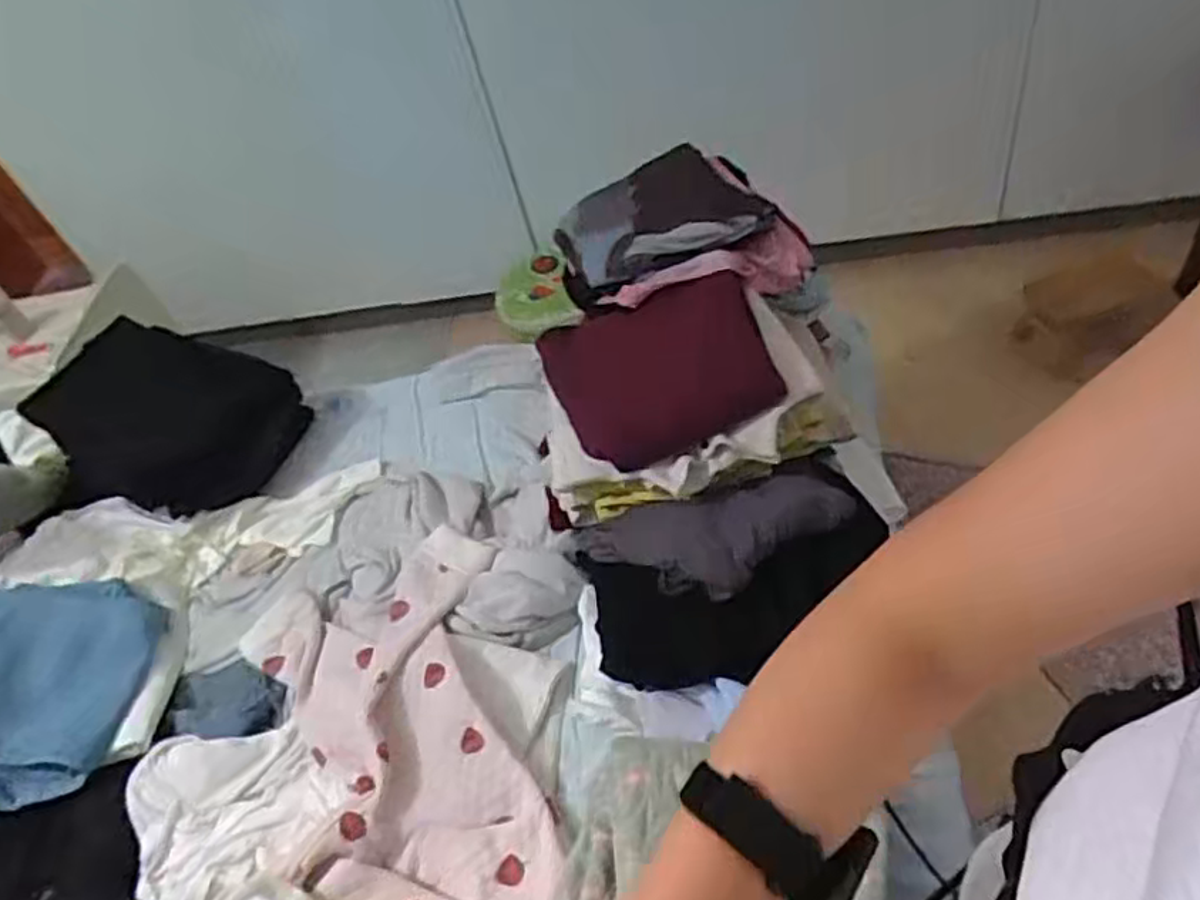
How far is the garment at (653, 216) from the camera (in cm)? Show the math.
Opposite edges: (573, 270), (747, 182)
Actual size: about 25.9 cm
Size in pixels = sqrt((747 - 573)^2 + (270 - 182)^2) = 195 px
Focal length: about 830 px
Depth = focal length * actual size / size in pixels = 830 * 25.9 / 195 = 110.2 cm
